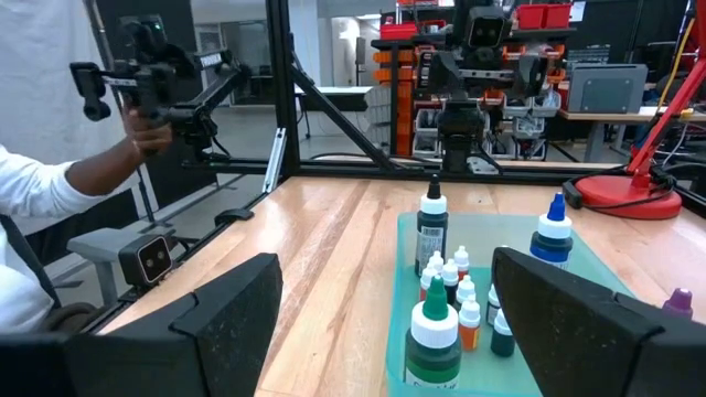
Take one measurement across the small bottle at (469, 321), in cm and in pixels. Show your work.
True size ≈ 4.3 cm
Edge pixels: (469, 300), (469, 350)
Size in pixels = 350 − 300 = 50 px
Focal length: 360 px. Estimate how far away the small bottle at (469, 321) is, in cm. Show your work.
Distance = focal length × true size ÷ size in pixels = 360 × 4.3 ÷ 50 = 31.0 cm
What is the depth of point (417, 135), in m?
2.290
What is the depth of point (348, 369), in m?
0.294
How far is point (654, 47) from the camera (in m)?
3.085
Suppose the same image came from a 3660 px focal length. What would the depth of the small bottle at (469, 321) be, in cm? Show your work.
Distance = focal length × true size ÷ size in pixels = 3660 × 4.3 ÷ 50 = 314.8 cm
